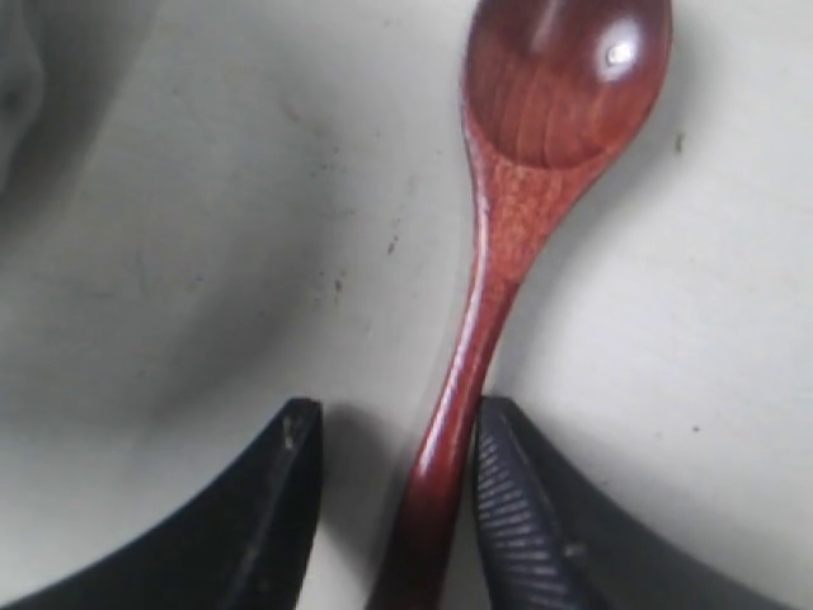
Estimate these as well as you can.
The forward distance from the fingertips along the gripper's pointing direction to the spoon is 1.3 cm.
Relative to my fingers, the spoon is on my right.
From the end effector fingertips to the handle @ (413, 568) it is 2.1 cm.
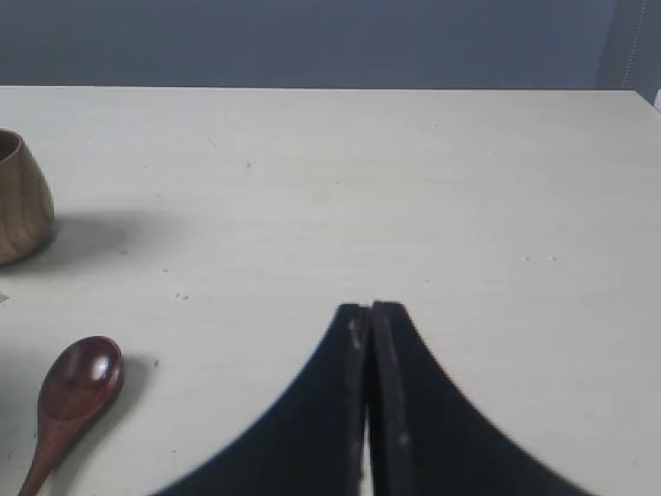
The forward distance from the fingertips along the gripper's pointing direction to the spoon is 15.3 cm.
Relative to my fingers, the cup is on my left.
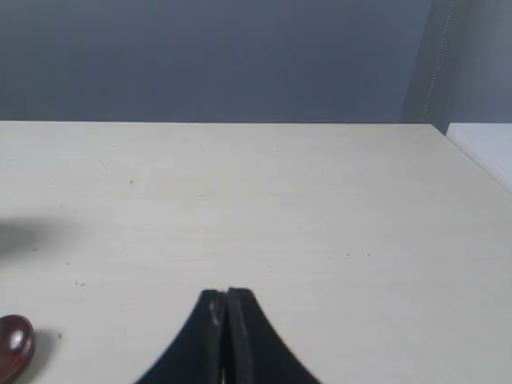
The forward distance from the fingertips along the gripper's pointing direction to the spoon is 15.3 cm.
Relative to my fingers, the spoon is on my left.
